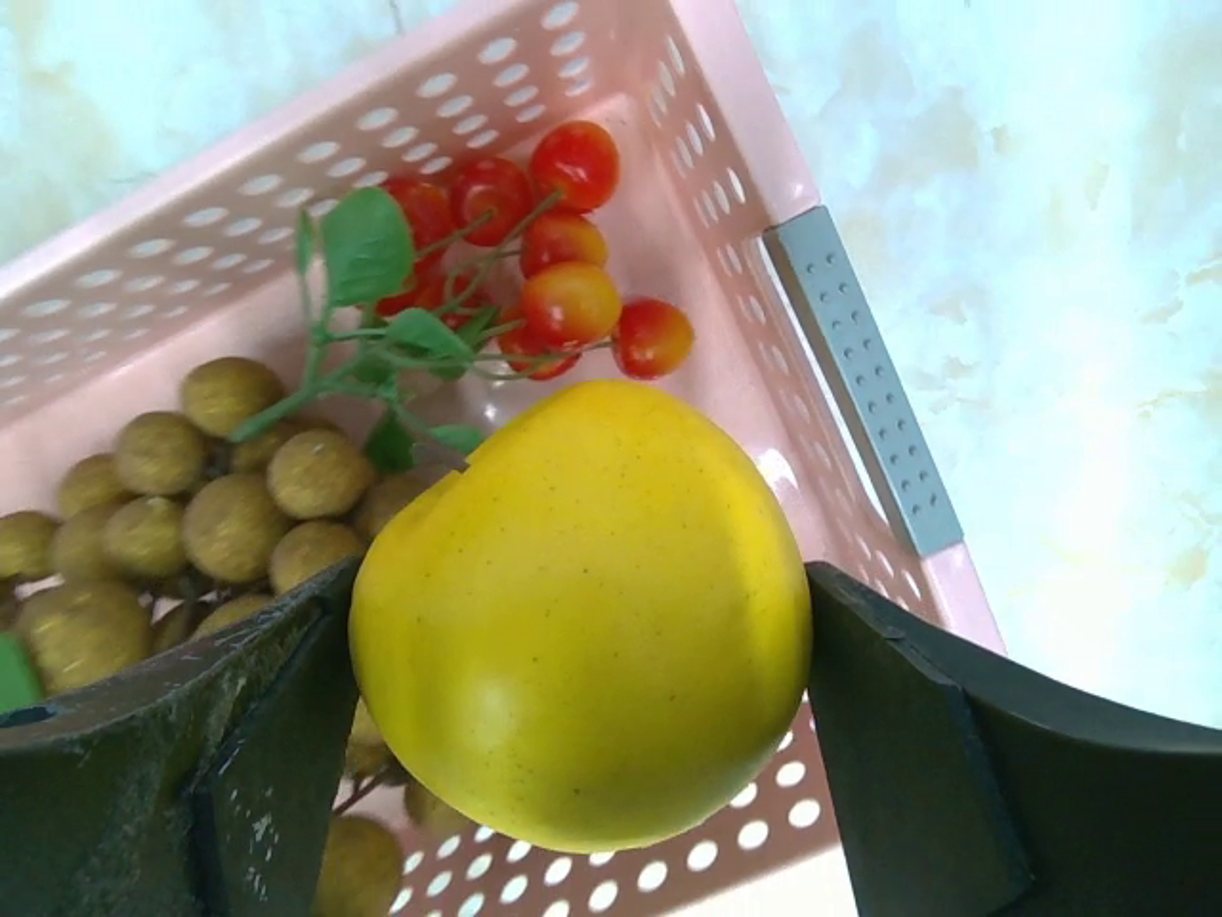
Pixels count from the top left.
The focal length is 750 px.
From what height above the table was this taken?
~24.3 centimetres.
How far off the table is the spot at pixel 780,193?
~8.2 centimetres.
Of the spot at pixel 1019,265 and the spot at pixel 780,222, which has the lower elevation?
The spot at pixel 1019,265.
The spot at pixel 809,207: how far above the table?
~8.2 centimetres.
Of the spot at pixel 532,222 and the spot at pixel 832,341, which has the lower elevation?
The spot at pixel 532,222.
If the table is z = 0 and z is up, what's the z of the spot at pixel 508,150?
~1.5 centimetres.
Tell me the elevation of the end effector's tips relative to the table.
~10.2 centimetres.
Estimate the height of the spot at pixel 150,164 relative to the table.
~0.0 centimetres.
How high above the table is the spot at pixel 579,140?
~2.5 centimetres.
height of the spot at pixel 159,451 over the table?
~5.8 centimetres.
